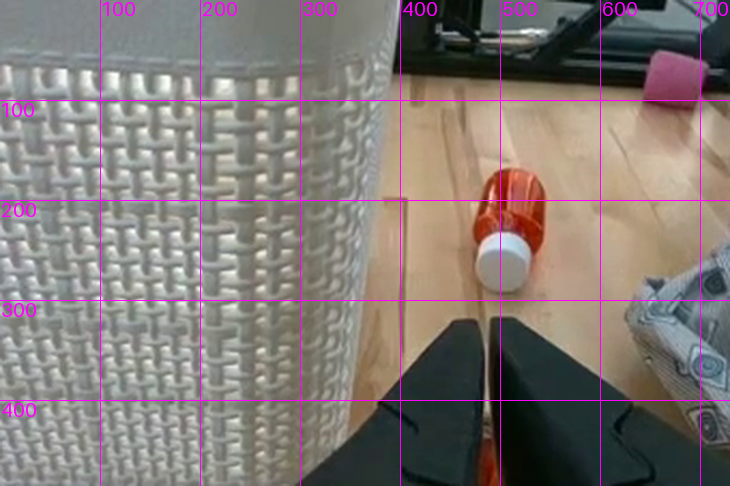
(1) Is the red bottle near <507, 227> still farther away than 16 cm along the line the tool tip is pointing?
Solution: yes
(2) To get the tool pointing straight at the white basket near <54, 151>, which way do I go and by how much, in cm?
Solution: 7.2 cm to the left / 2.7 cm up
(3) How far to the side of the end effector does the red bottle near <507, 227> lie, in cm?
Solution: 3.6 cm to the right
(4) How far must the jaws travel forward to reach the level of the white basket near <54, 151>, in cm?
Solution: ~1.6 cm
